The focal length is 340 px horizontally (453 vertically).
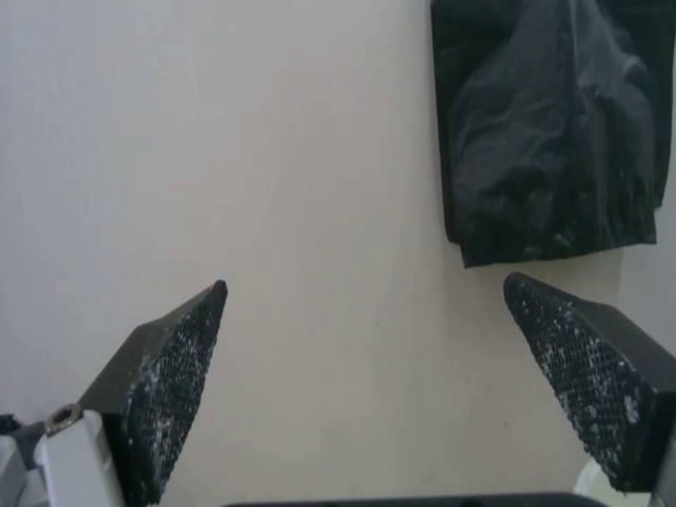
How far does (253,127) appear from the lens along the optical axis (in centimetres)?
43.0

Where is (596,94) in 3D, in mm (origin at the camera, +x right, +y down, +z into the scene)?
(290, -136, 381)

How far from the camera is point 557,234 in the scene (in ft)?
1.277

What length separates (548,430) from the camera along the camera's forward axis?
1.857 feet

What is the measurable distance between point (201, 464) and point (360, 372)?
0.938 feet

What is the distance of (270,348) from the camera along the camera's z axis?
1.668ft

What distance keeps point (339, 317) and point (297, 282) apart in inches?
2.88

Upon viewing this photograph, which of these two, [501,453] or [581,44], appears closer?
[581,44]

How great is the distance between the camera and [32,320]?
44.7 cm

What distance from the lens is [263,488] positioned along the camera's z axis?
0.576 metres

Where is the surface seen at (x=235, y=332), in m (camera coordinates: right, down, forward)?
(-0.147, 0.083, 0.498)

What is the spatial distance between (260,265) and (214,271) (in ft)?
0.201

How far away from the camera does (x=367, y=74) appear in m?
0.411

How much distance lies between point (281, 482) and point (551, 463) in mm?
459

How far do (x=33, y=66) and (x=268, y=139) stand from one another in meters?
0.259

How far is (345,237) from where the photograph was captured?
1.513 feet

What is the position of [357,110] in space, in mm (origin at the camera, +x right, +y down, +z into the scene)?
(25, -134, 420)

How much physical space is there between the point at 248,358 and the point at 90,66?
336mm

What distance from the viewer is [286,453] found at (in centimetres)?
56.2

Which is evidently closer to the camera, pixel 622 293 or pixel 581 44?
pixel 581 44
